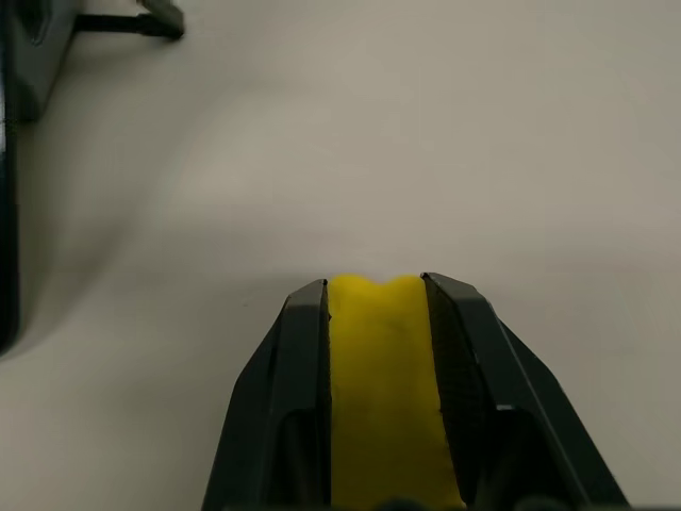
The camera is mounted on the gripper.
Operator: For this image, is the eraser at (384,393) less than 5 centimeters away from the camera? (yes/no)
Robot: no
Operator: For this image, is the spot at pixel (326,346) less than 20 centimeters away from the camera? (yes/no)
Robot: yes
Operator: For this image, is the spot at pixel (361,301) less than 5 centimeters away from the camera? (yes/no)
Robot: no
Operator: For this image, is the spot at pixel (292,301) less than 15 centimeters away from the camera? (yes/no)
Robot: yes
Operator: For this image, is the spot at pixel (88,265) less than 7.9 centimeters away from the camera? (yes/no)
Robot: no
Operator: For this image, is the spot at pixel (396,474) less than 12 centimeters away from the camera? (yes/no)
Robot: yes
